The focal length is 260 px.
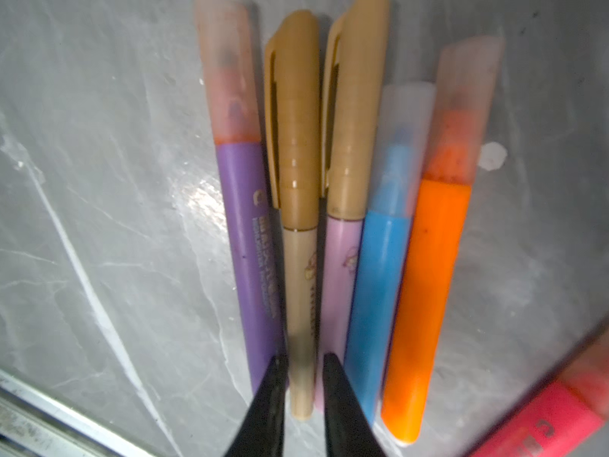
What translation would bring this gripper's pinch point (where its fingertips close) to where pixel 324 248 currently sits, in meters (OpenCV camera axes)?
(0.010, -0.041, 0.001)

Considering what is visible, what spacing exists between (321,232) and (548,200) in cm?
7.8

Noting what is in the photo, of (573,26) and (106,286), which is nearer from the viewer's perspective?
(573,26)

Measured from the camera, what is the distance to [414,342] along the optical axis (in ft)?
0.299

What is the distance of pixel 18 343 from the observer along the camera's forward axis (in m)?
0.122

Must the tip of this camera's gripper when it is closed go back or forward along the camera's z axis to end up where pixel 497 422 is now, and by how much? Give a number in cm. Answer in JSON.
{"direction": "forward", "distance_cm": 1.8}

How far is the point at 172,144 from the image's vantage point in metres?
0.092

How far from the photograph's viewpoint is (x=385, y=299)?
8.7 cm

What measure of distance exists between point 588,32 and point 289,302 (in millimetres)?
121

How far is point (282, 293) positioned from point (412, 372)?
0.053 meters

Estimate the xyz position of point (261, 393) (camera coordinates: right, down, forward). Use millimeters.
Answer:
(-12, 44, 74)

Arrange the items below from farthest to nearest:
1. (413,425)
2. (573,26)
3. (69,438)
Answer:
(69,438) > (413,425) > (573,26)

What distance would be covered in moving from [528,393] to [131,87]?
190 millimetres

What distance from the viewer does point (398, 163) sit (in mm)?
76

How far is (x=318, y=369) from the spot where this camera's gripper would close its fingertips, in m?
0.011

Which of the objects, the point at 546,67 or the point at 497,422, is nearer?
the point at 546,67

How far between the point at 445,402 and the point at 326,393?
0.067 m

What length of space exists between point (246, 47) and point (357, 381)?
113 mm

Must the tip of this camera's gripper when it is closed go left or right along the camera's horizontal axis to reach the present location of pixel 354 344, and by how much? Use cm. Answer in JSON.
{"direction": "right", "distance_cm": 2.0}

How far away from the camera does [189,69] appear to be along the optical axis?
0.277 ft

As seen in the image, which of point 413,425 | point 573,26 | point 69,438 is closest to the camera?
point 573,26

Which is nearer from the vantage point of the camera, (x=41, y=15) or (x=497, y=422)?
(x=41, y=15)

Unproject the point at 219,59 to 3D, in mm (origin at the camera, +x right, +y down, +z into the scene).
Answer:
(-25, -48, 75)

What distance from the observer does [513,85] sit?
79 millimetres

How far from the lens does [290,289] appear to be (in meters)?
0.092

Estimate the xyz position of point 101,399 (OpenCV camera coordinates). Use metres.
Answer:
(-0.100, 0.079, 0.128)

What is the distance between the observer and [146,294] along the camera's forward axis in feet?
0.360
